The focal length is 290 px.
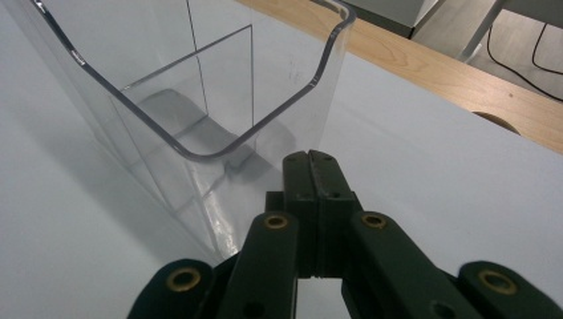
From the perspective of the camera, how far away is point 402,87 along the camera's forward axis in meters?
0.223

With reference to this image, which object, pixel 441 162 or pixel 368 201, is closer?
pixel 368 201

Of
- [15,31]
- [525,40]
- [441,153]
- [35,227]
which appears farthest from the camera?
[525,40]

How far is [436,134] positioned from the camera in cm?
19.4

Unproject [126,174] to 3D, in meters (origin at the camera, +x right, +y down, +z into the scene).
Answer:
(-0.085, 0.008, 0.158)

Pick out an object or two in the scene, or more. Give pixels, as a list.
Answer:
- clear organizer (199, 85)

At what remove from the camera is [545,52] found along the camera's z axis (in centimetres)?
144.1

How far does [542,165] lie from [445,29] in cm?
167.7

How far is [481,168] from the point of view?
0.180 metres

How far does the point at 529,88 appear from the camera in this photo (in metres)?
1.266

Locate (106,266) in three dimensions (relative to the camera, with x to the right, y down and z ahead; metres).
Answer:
(-0.079, 0.048, 0.130)

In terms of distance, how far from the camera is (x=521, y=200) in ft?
0.551

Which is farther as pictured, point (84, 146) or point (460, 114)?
point (460, 114)

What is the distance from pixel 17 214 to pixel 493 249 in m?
0.241

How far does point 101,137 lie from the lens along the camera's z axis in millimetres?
158

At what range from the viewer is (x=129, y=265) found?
0.430ft

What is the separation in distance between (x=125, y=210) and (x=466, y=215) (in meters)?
0.183

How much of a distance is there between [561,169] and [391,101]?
114mm
